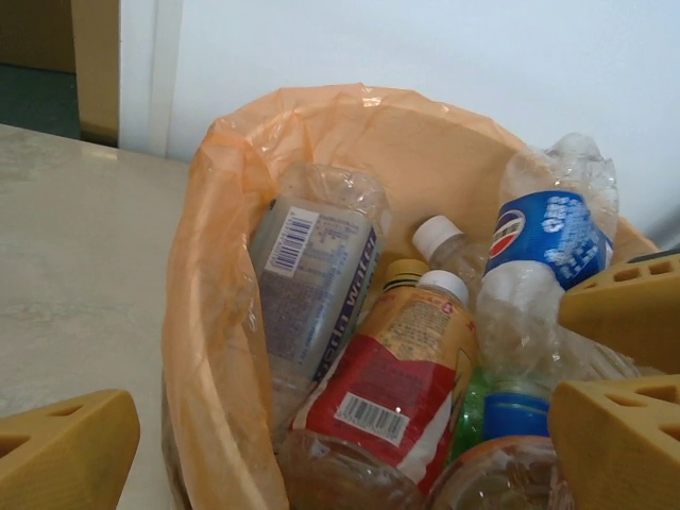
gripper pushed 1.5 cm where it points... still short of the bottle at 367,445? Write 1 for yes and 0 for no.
1
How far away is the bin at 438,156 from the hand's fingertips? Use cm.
Around 19.4 cm to the bin at 438,156.
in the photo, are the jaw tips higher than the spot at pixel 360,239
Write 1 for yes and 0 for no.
0.
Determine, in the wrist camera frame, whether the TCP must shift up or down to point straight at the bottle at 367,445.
Down from the camera's view.
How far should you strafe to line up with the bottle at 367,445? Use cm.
1.0 cm right, roughly.
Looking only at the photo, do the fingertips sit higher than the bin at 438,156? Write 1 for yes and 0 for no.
0.
